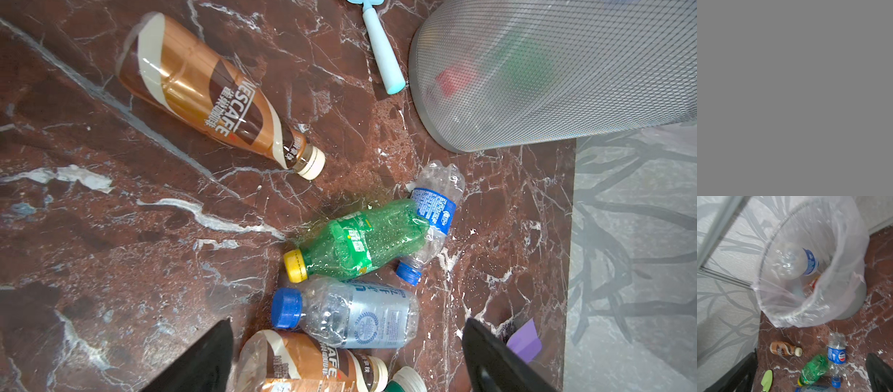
Input: How far is the Pepsi bottle seen at (836, 353) from my fingertips? Answer in centimeters.
Output: 30.9 centimetres
